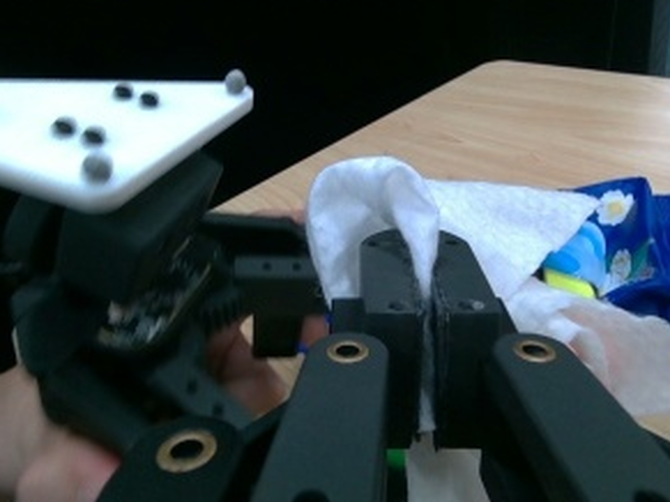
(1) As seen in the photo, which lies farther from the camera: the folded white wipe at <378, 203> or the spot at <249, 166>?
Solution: the spot at <249, 166>
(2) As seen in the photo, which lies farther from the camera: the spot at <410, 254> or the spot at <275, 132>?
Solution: the spot at <275, 132>
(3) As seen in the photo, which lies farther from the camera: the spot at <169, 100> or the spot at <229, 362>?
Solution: the spot at <229, 362>
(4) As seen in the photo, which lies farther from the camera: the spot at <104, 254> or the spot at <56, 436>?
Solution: the spot at <56, 436>
